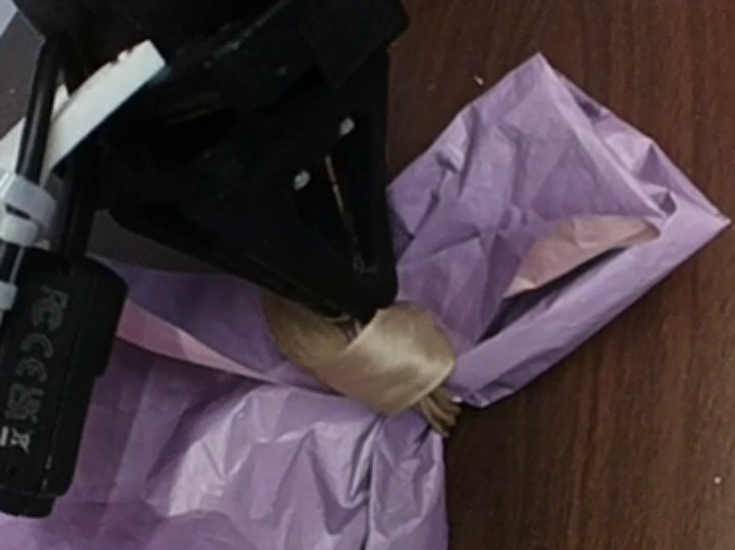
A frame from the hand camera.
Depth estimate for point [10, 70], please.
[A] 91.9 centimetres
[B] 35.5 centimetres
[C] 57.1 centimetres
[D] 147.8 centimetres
[C] 57.1 centimetres

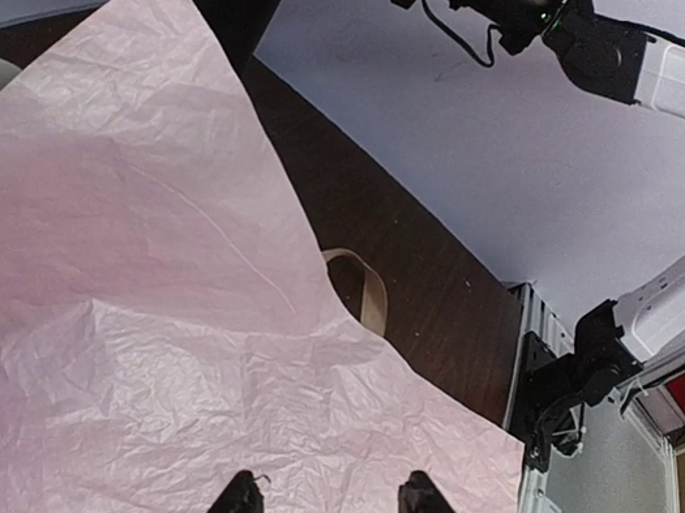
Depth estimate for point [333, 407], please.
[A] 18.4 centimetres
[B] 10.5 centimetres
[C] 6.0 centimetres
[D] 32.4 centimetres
[D] 32.4 centimetres

